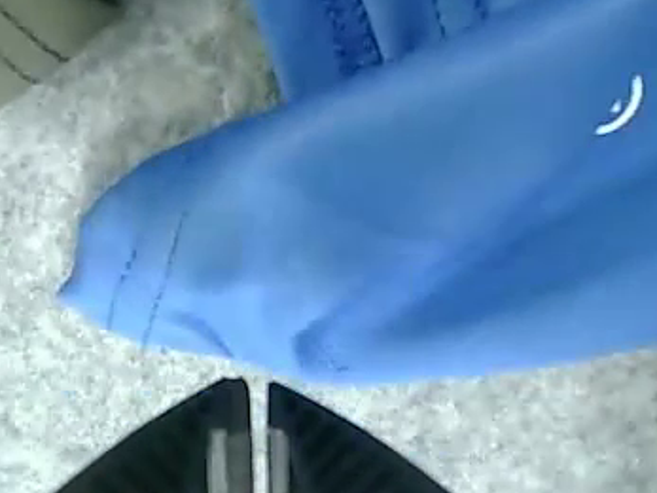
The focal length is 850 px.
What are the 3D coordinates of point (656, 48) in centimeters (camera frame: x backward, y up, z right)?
(-14.6, 3.3, 5.5)

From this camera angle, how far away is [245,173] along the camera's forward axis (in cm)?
14.4

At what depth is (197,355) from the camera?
0.169 meters

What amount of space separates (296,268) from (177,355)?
0.112ft

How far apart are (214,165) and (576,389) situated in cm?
9.0

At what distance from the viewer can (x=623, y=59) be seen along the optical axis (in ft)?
0.478

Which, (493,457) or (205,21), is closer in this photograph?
(205,21)

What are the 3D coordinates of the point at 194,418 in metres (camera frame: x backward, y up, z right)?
(-0.122, -0.025, -0.019)

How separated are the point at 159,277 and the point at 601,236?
81 mm

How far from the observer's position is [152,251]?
14.9 cm

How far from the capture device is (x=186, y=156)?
14.7 cm

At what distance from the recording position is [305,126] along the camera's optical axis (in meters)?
0.141

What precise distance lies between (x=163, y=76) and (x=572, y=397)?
10.5 centimetres

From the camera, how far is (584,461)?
0.187 meters

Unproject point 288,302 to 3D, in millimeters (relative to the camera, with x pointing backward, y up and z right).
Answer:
(-155, -10, -7)

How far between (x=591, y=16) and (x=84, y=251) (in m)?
0.095

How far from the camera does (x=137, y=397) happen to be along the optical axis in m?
0.172

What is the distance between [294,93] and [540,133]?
0.043m

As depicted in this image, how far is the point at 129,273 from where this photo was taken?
5.97 inches
